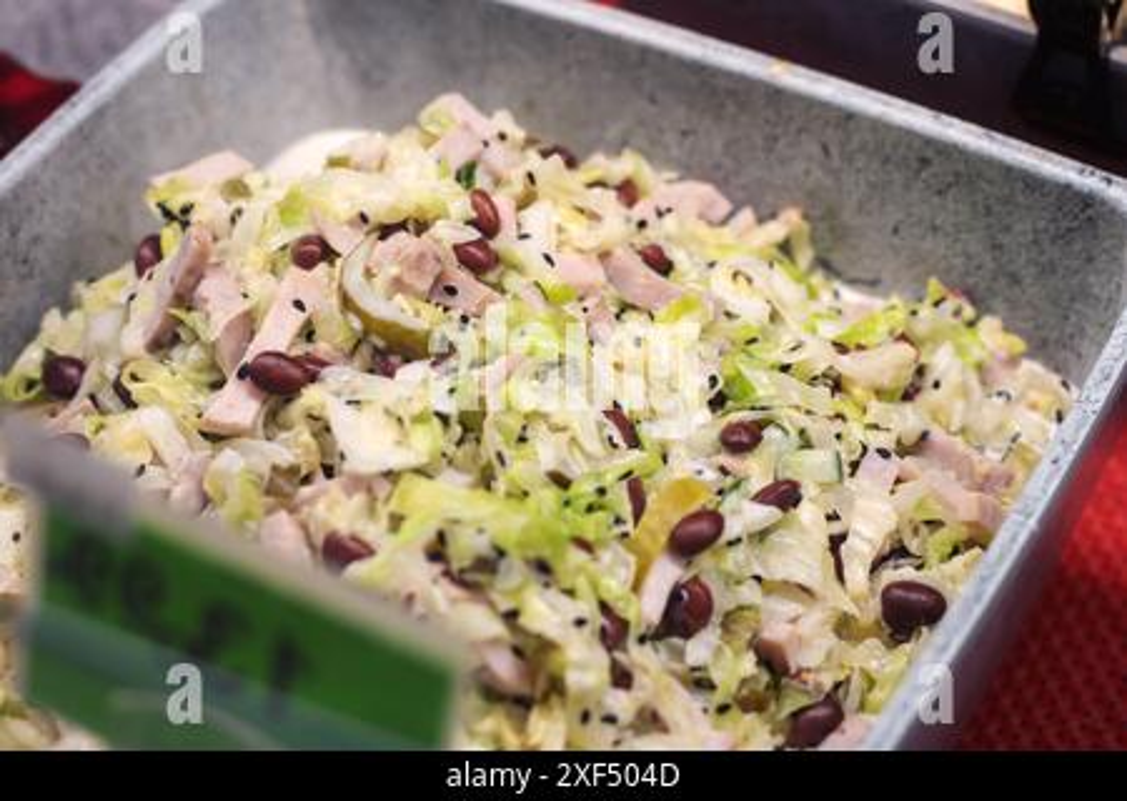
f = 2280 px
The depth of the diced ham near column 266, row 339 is 51 centimetres.
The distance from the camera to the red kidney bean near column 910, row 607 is 49 centimetres.
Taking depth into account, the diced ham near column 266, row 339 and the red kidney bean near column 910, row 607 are 15 centimetres apart.
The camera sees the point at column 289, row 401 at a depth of 51 centimetres.
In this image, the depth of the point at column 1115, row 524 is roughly 57 centimetres.
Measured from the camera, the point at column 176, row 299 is 55 centimetres away.
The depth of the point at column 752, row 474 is 50 centimetres.
